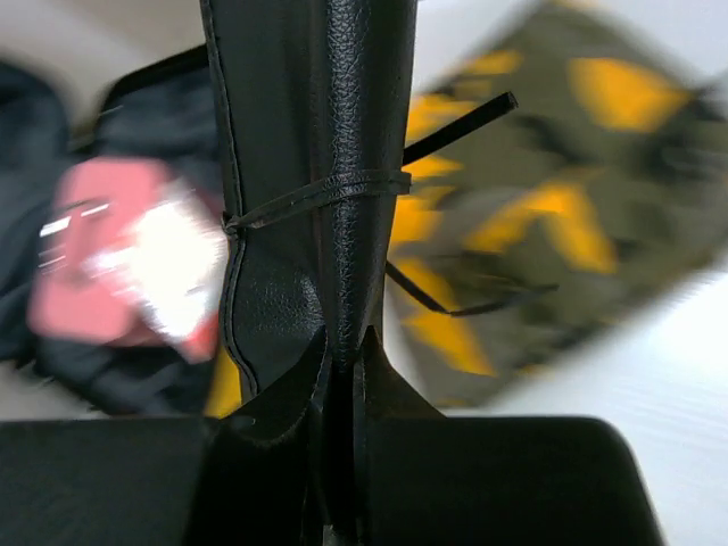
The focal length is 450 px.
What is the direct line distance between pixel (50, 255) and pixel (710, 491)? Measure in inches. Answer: approx. 24.2 inches
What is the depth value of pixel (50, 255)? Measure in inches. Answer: approx. 19.2 inches
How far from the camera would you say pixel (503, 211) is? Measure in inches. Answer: approx. 13.8 inches
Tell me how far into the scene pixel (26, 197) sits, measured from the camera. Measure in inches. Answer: approx. 21.8 inches
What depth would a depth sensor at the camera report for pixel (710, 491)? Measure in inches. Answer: approx. 10.6 inches
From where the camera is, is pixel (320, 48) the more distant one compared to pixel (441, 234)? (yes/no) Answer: no
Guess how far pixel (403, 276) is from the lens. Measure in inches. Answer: approx. 15.6 inches
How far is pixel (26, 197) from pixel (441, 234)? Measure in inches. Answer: approx. 20.5 inches
